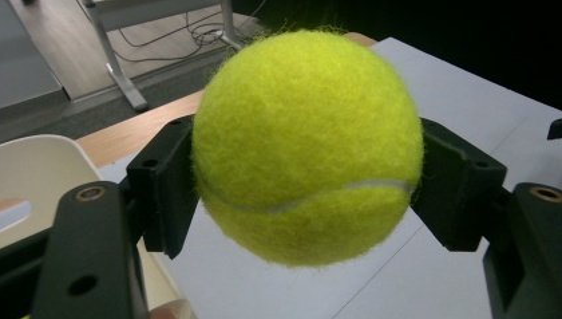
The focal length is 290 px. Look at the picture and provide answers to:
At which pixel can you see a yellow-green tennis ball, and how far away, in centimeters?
(308, 146), 7.0 centimeters

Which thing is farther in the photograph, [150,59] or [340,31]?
[150,59]

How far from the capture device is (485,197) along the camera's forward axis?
7.8cm

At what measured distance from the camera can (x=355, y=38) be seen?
677 mm

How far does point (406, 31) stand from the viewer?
4.328 ft

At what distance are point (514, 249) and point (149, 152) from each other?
3.88 inches

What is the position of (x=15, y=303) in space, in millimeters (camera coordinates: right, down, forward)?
(-60, 32, 65)

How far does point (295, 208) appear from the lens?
0.074 meters

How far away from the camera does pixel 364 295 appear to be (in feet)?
0.864

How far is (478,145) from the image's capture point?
41.3 centimetres

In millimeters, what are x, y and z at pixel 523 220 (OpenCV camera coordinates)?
(53, 13, 63)

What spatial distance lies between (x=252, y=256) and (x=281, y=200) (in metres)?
0.228

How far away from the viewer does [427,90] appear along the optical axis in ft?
1.662

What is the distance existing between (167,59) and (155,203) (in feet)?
6.748

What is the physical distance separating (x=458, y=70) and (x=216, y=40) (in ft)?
6.100

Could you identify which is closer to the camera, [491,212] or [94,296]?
[94,296]

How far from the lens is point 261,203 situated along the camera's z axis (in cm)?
7.6
